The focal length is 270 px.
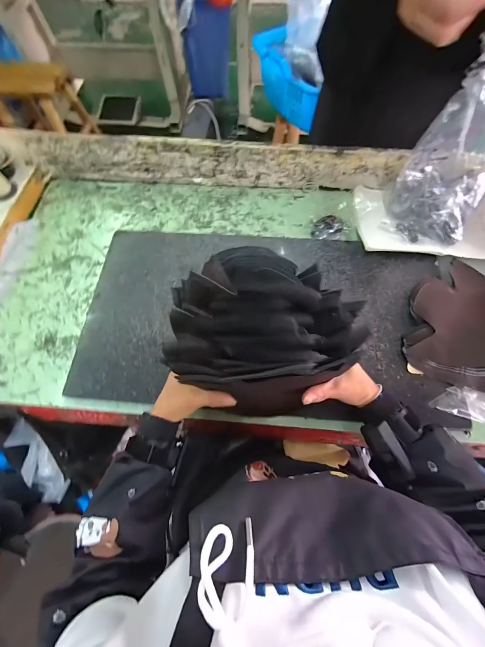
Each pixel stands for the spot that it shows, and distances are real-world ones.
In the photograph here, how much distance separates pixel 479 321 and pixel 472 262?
141mm

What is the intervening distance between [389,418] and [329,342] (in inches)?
5.71

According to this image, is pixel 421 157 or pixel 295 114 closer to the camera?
pixel 421 157

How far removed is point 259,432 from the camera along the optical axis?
491 millimetres

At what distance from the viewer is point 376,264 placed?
0.51 meters

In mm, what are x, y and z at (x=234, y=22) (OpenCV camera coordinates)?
(-41, -1607, 1435)

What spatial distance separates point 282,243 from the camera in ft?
1.74

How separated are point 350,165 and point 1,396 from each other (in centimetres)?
79.4

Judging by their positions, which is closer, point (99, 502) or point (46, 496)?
point (99, 502)

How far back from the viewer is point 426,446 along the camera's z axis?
0.33 metres

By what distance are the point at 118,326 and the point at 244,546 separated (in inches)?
15.18

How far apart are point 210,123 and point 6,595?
2.15 metres

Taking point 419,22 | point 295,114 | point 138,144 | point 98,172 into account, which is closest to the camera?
point 419,22

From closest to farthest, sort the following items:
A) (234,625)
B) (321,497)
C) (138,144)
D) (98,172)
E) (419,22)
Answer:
1. (234,625)
2. (321,497)
3. (419,22)
4. (138,144)
5. (98,172)

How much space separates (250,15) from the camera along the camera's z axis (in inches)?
56.63

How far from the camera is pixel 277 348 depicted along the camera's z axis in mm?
275

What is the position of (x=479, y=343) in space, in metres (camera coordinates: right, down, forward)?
(0.425, 0.036, 0.480)

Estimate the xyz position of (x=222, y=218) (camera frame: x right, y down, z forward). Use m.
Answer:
(-0.046, -0.235, 0.604)

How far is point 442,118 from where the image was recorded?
44.1 cm

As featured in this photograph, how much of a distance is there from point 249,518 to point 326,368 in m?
0.16

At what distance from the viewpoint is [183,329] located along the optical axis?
11.84 inches

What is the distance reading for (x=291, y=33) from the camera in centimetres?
103.0

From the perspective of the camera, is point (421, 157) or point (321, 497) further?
point (421, 157)
